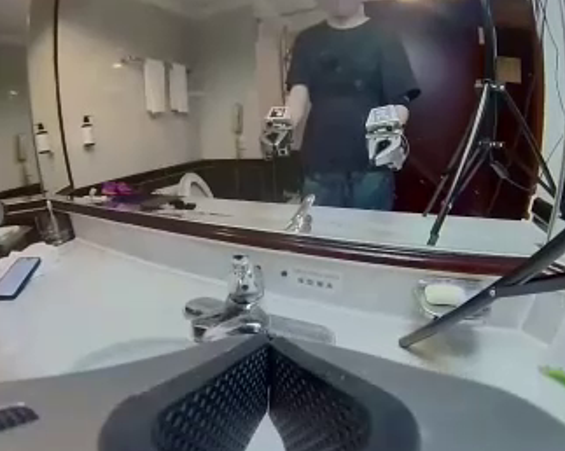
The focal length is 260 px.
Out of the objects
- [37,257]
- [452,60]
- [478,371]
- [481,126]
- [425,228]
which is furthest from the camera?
[452,60]

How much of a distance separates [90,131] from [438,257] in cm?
157.9

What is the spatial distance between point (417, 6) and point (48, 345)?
219.8 cm

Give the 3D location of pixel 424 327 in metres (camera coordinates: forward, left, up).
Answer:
(0.311, -0.180, -0.133)

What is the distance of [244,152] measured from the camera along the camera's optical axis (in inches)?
77.18

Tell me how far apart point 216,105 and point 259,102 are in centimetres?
35.7

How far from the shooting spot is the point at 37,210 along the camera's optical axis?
73.8 cm

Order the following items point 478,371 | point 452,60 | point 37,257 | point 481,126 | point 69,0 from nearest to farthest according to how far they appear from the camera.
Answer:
point 478,371
point 481,126
point 37,257
point 69,0
point 452,60

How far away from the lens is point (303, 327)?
41.1 cm

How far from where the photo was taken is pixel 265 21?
1.649 meters

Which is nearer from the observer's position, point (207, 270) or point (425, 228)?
point (207, 270)

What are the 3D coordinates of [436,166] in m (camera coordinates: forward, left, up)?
(1.492, -0.959, 0.347)

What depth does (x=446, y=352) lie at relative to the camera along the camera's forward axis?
0.335 metres

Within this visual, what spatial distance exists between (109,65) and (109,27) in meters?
0.249

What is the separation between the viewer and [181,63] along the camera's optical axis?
164.3 cm

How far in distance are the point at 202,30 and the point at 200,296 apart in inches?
81.88

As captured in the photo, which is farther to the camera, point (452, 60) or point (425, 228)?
point (452, 60)

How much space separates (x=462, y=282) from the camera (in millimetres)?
341

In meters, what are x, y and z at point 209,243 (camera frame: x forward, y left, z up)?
(0.518, 0.146, -0.038)

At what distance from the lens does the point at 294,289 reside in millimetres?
475

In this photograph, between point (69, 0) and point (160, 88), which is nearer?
point (69, 0)

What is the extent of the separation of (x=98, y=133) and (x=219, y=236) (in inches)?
50.50

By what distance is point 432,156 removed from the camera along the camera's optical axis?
1.496 m
